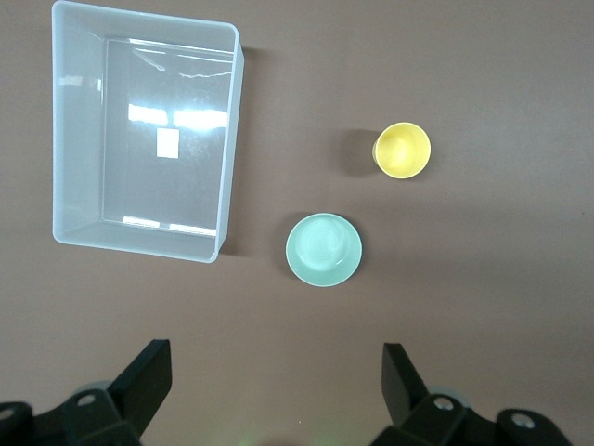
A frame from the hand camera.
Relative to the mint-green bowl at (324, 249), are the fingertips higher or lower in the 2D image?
lower
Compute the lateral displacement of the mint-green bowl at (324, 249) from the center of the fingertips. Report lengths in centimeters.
right by 5.1 cm
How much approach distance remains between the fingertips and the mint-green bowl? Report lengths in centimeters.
44.6 cm
